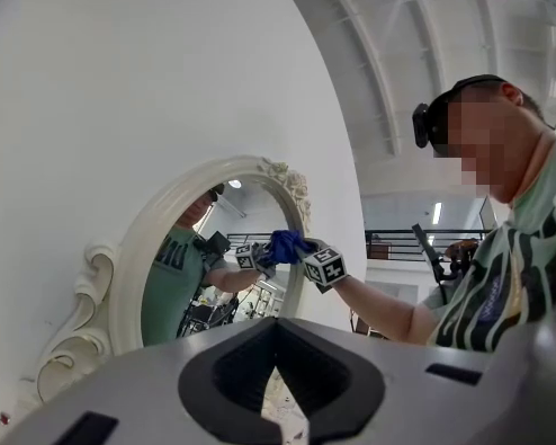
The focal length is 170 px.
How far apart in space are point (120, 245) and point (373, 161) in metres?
6.93

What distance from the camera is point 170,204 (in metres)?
0.25

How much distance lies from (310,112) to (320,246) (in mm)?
728

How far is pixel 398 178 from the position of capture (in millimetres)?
5069

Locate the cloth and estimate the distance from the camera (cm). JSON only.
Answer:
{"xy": [285, 245], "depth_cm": 51.5}

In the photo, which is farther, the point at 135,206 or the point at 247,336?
the point at 135,206

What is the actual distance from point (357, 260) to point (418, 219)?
215.53 inches

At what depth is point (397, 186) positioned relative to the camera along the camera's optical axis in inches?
198.40

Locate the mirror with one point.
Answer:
[213, 273]

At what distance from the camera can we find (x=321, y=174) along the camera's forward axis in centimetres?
84.6

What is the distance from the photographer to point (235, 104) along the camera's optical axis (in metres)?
0.42

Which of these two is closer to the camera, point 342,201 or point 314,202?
point 314,202

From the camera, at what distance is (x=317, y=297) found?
0.68 meters

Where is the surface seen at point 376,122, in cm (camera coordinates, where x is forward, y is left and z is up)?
(446.2, -301.9, 312.1)

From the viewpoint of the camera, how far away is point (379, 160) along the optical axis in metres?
5.48

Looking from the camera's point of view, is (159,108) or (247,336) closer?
(247,336)

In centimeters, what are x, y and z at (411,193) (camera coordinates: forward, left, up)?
(482.9, -442.6, 103.2)

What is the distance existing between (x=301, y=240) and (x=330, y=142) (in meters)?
0.80

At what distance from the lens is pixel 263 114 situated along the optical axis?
511 mm
